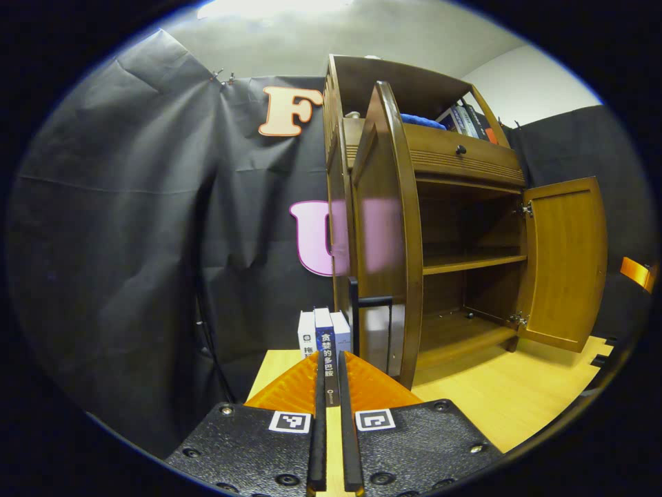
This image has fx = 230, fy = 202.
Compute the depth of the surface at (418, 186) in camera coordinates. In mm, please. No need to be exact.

459

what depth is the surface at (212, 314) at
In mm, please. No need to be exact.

552

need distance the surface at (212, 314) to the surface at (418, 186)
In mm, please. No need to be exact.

673

